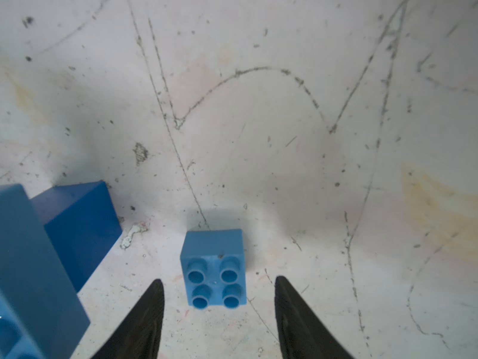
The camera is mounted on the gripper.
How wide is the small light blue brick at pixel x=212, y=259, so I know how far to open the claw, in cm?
3.1 centimetres
